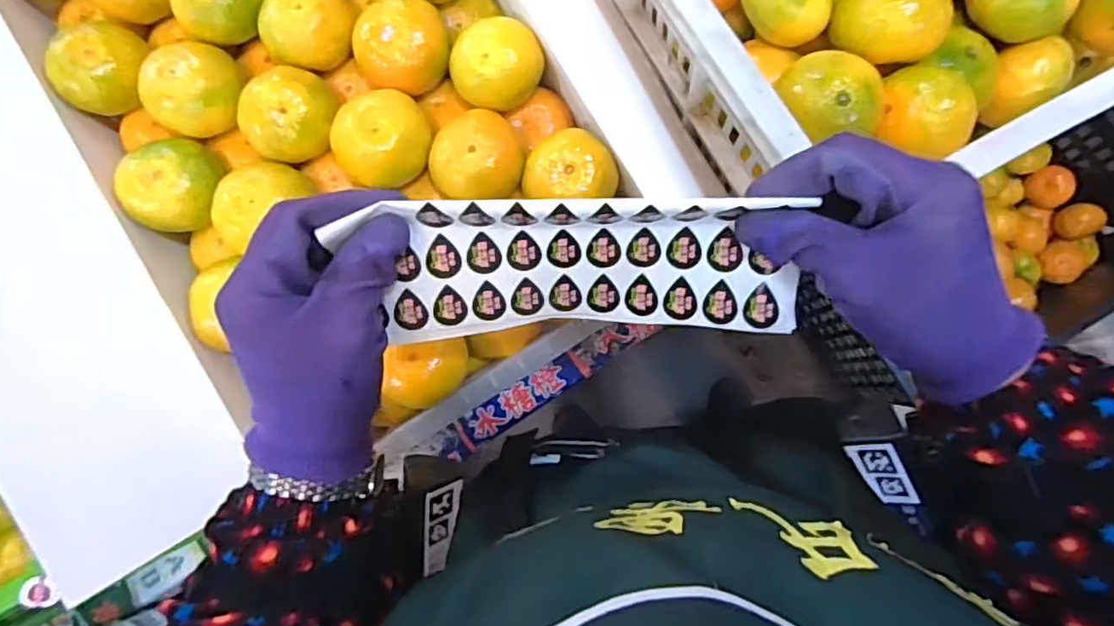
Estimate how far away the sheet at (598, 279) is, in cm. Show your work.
Opposite edges: (352, 213), (819, 206)
Physical size ≈ 23.0 cm
Size in pixels = sqrt((819 - 352)^2 + (213 - 206)^2) = 467 px
Focal length ≈ 630 px
Depth = focal length * physical size / size in pixels = 630 * 23.0 / 467 = 31.0 cm
